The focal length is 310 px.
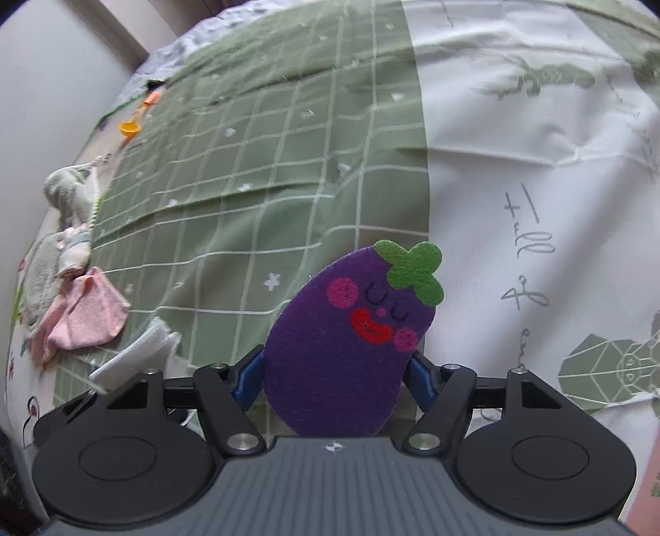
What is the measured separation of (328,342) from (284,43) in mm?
498

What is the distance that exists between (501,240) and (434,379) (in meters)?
0.128

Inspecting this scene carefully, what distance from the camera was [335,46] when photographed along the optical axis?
332 mm

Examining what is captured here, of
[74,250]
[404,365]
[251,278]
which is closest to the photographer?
[404,365]

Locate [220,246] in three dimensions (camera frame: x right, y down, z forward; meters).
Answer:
(-0.098, -0.029, 0.250)

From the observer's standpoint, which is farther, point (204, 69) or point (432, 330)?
point (204, 69)

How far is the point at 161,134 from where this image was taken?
1.331 feet

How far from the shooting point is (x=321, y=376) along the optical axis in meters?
0.110

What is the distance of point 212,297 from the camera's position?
0.233m

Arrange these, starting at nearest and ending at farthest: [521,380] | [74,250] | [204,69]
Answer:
[521,380] < [74,250] < [204,69]

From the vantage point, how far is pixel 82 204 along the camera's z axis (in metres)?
0.402

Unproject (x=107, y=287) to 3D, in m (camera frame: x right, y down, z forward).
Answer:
(-0.283, 0.010, 0.304)

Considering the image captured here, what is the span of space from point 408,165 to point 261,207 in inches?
5.01

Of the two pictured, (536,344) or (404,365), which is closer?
(404,365)

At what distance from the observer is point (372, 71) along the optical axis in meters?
0.285

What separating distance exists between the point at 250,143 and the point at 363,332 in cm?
27.2

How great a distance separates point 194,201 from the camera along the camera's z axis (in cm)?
29.0

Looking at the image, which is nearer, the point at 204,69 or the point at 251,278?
the point at 251,278

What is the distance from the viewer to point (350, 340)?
0.361 feet

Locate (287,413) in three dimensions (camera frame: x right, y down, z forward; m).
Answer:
(-0.019, 0.053, 0.112)

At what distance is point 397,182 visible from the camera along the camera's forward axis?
0.202 m

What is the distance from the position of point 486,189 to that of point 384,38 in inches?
11.03

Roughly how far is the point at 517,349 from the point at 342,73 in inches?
13.07
